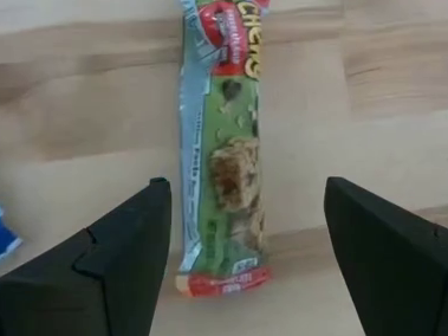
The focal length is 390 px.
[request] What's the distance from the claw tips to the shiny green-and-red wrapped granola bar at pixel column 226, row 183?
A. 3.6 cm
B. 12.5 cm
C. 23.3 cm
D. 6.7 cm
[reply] A.
